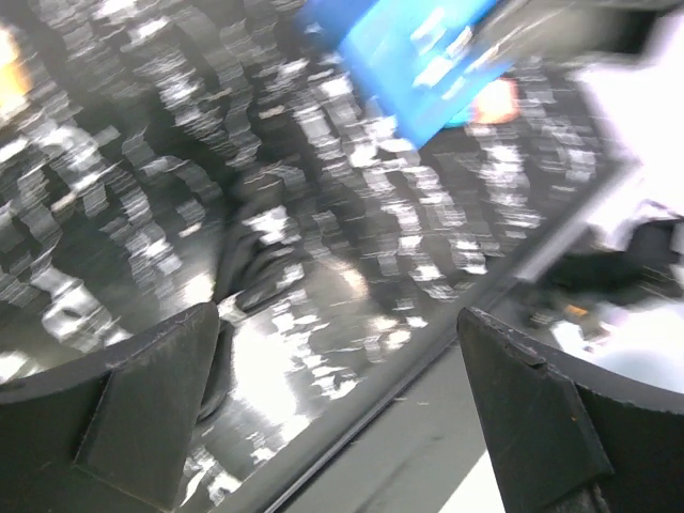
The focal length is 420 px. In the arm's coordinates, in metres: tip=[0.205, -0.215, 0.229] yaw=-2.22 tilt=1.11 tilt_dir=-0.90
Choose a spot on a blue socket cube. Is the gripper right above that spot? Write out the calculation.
Blue socket cube: pixel (409, 58)
Where the gripper would land: (217, 325)
Offset right in the picture ~ 0.016 m
Offset up in the picture ~ 0.094 m
Picture right, in the arm's axes = (cos(yaw), sin(yaw)) = (cos(-2.22), sin(-2.22)) = (-0.605, -0.797)
Picture up, in the arm's axes = (-sin(yaw), cos(yaw)) = (0.797, -0.605)
Move = offset right * picture right + offset up * picture up = 0.016 * (-0.605, -0.797) + 0.094 * (0.797, -0.605) = (0.065, -0.070) m
Target = tip + move = (0.205, -0.215) + (0.065, -0.070) = (0.270, -0.285) m
Distance to move = sqrt(0.065**2 + (-0.070)**2) = 0.096 m
Lined up (within 0.02 m)? 0.096 >= 0.02, so no
